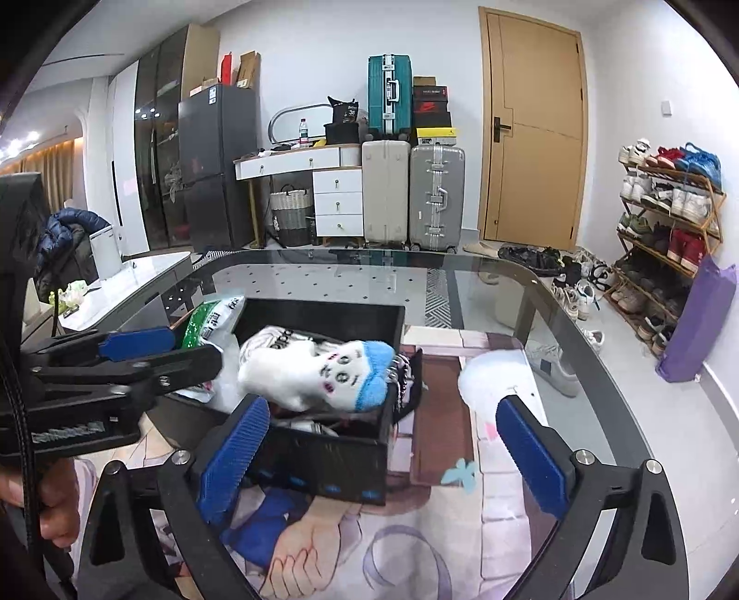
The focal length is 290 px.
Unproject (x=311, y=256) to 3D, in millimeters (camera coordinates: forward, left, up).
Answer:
(576, 151, 134)

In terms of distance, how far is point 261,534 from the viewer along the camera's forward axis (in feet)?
0.39

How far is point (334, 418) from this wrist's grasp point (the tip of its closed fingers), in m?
0.04

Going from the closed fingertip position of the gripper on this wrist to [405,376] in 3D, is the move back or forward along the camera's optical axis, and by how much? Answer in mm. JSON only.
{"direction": "forward", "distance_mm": 32}

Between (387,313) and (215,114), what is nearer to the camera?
(387,313)

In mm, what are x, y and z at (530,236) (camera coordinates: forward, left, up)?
(2107, -1254, 712)

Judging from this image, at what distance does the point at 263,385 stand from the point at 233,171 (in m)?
2.28

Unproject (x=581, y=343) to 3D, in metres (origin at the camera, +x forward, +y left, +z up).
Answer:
(0.296, -0.251, -0.030)

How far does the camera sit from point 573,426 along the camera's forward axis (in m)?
0.20

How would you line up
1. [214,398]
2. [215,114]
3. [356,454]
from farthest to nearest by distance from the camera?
[215,114]
[214,398]
[356,454]

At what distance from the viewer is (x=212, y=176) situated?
5.536ft

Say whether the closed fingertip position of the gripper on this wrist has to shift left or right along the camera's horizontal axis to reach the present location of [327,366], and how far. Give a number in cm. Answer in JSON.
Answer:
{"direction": "left", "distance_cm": 2.8}

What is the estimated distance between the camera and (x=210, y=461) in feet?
0.20

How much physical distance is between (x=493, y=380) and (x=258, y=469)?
20.2cm

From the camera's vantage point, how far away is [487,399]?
0.720 ft

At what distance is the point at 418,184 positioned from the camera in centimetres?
161.6

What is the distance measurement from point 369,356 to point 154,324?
454 millimetres

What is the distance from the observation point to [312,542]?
121mm

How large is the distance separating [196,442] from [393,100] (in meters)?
1.91

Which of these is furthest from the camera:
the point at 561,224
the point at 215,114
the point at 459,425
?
the point at 561,224

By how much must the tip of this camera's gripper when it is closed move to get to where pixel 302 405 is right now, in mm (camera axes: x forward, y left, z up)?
(10, 43, -8)

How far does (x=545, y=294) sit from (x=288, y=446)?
0.43m

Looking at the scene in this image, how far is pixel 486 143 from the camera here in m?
1.78

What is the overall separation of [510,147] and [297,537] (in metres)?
2.43

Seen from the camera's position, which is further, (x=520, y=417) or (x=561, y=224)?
(x=561, y=224)

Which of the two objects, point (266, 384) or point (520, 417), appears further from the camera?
point (266, 384)

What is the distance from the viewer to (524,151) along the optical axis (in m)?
1.75
